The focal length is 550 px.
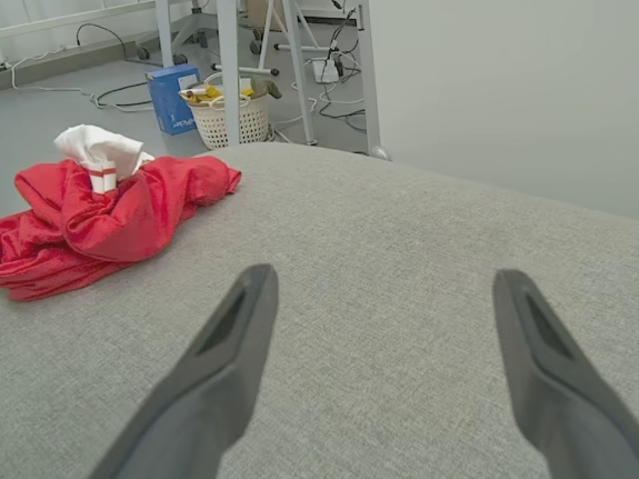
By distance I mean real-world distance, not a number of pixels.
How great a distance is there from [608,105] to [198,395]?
61.1cm

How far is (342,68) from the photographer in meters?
2.244

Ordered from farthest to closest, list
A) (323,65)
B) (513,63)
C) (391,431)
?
(323,65)
(513,63)
(391,431)

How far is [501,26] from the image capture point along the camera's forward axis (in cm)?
61.8

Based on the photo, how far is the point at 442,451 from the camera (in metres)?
0.224

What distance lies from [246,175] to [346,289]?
23.1 cm

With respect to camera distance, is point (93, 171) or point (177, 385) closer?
point (177, 385)

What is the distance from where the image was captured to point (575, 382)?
0.076 m

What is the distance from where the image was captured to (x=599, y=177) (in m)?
0.609

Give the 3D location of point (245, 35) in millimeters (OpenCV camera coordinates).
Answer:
(-396, -1100, 2953)

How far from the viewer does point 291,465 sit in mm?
234

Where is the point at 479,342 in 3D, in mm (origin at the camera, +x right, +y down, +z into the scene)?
(82, 53, 274)

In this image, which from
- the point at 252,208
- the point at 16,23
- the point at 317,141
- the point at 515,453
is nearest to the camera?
the point at 515,453

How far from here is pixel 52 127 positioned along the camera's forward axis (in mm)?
2109

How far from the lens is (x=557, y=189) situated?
0.655 metres

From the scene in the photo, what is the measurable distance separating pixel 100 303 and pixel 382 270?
0.183 meters

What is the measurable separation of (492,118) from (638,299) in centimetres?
44.1

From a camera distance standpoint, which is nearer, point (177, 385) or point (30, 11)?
point (177, 385)

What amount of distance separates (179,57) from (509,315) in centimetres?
283.8

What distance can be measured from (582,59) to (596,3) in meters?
0.058

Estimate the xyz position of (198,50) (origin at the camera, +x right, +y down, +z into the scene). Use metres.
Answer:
(-0.633, -0.995, 2.911)

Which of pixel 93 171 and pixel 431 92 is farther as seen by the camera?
pixel 431 92

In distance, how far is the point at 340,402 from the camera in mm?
256
